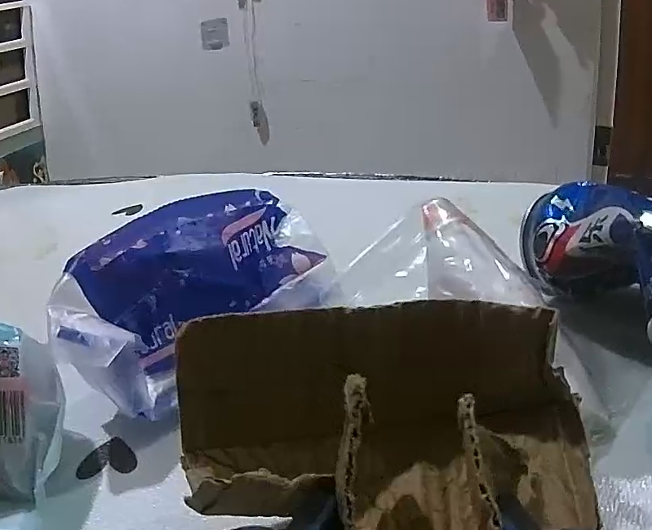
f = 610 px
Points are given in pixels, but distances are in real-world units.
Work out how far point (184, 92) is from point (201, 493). 1087 millimetres
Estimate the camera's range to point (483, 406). 158 millimetres
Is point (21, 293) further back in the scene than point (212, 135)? no
